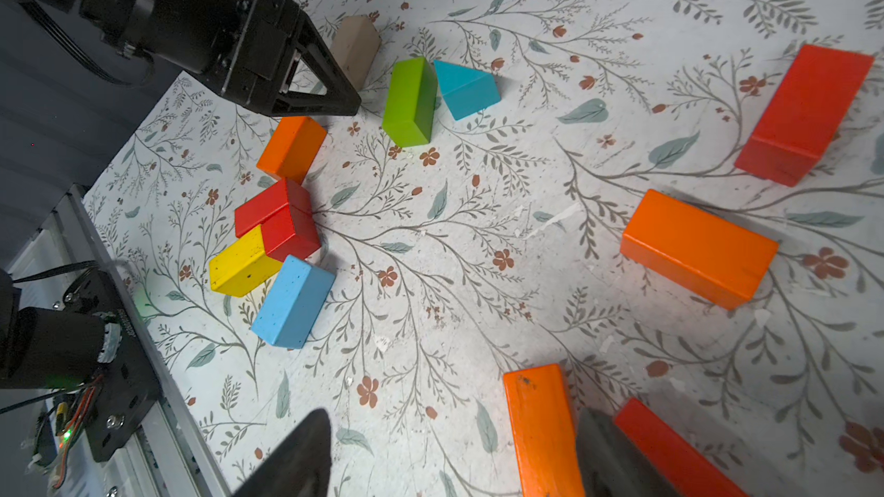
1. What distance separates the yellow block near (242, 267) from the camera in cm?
28.2
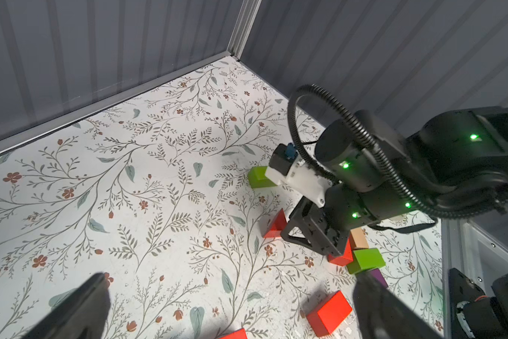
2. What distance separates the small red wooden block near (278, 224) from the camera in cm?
42.0
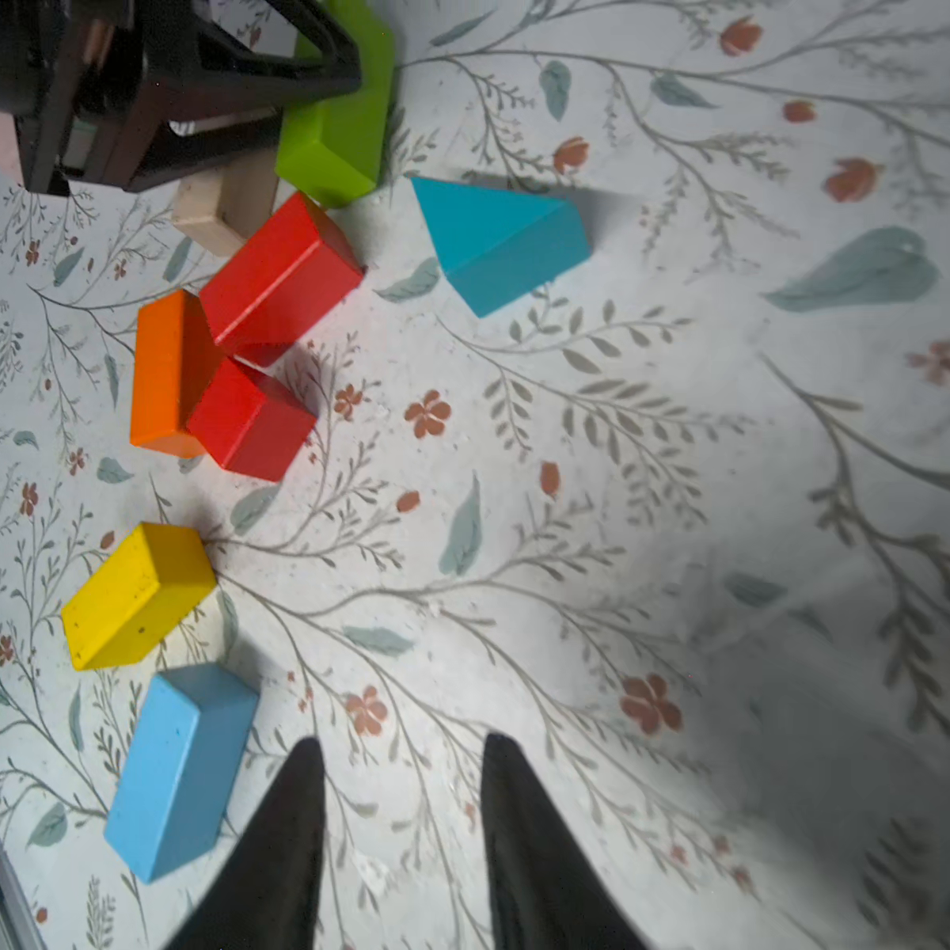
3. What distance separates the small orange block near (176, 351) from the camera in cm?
21.6
